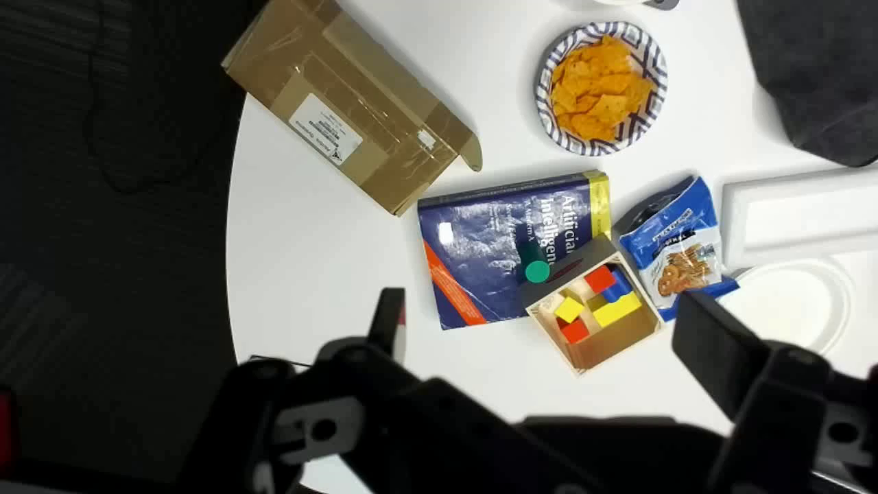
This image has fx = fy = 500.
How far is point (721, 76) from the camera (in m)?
0.610
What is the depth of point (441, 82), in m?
0.614
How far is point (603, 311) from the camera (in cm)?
68.0
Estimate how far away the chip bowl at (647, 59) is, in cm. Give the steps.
Real size ≈ 15.4 cm
Edges: (535, 93), (667, 85)
Size in pixels = √((667 − 535)² + (93 − 85)²) = 132 px
Distance = focal length × real size / size in pixels = 500 × 15.4 / 132 = 58.3 cm
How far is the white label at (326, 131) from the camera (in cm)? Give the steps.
Real size ≈ 7.7 cm
Edges: (299, 107), (351, 153)
Size in pixels = √((351 − 299)² + (153 − 107)²) = 69 px
Distance = focal length × real size / size in pixels = 500 × 7.7 / 69 = 55.8 cm
